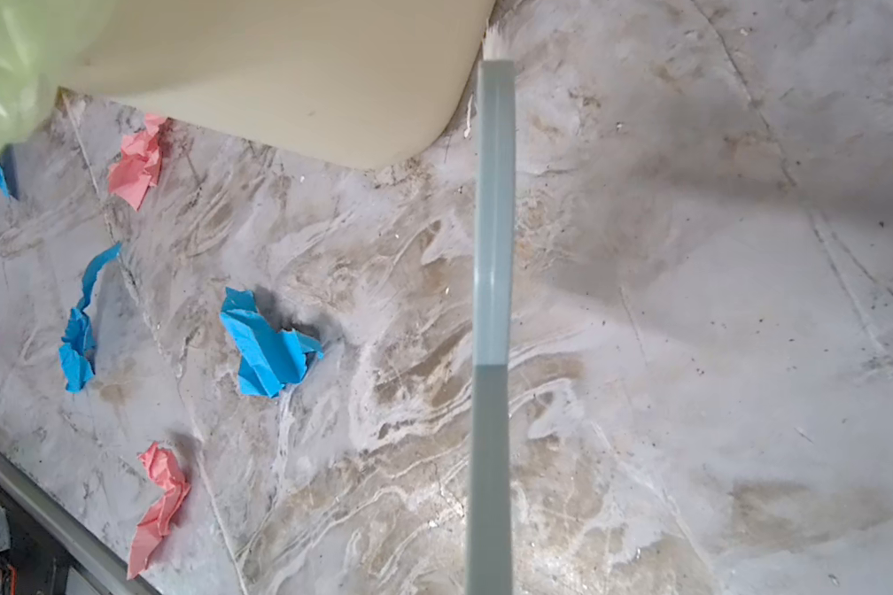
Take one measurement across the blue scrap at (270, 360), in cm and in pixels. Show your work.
True size ≈ 5.2 cm
Opposite edges: (224, 326), (300, 382)
Apparent size = √((300 - 224)² + (382 - 326)²) = 94 px
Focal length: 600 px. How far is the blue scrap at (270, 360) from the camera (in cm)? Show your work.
Distance from the camera = focal length · true size / apparent size = 600 · 5.2 / 94 = 33.2 cm
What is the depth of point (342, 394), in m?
0.314
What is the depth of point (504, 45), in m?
0.271
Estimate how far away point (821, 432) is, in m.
0.204
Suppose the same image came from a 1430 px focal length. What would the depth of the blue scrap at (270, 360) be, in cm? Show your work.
Distance from the camera = focal length · true size / apparent size = 1430 · 5.2 / 94 = 79.1 cm
